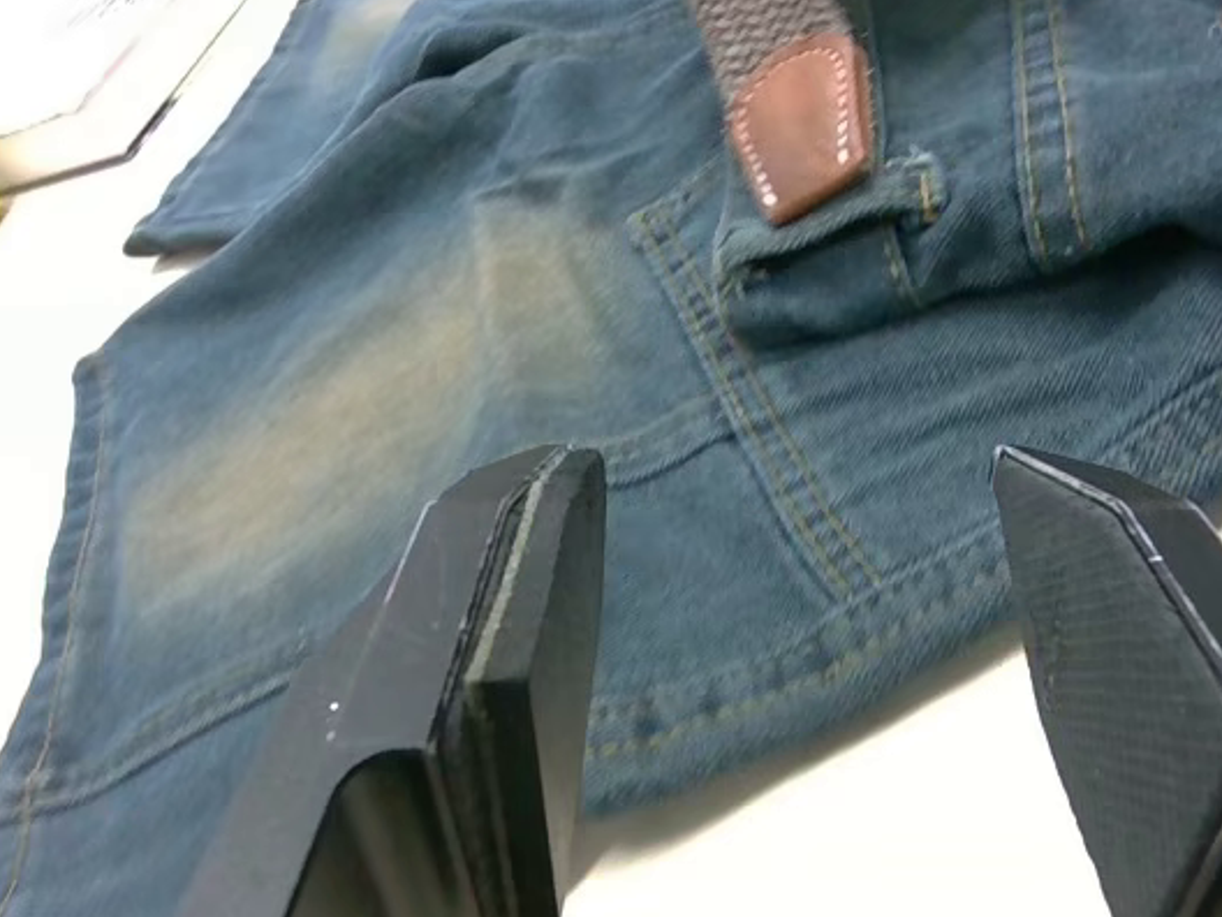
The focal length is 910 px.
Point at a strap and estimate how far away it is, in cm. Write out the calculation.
Pixel: (788, 56)
Opposite edges: (715, 73), (849, 29)
Apparent size = √((849 − 715)² + (73 − 29)²) = 141 px
Physical size ≈ 3.3 cm
Distance = focal length × physical size ÷ apparent size = 910 × 3.3 ÷ 141 = 21.3 cm
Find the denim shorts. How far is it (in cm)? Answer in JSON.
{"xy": [1142, 241], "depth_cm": 16.9}
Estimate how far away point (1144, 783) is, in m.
0.072
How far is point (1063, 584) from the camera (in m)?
0.089
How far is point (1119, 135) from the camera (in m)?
0.169
